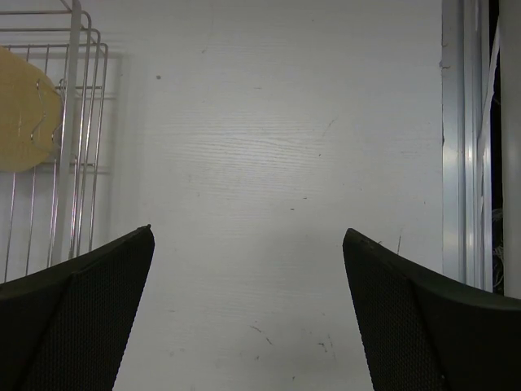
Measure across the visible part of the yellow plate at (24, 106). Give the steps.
Physical size ≈ 12.4 cm
Opposite edges: (30, 64), (30, 168)
Size in the image = 168 - 64 = 104 px
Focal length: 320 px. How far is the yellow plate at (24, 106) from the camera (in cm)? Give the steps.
Distance from the camera = focal length * physical size / size in the image = 320 * 12.4 / 104 = 38.2 cm
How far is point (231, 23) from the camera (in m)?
0.446
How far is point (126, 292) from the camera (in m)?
0.120
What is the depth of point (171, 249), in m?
0.429
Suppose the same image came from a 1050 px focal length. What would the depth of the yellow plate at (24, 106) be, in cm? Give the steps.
Distance from the camera = focal length * physical size / size in the image = 1050 * 12.4 / 104 = 125.2 cm
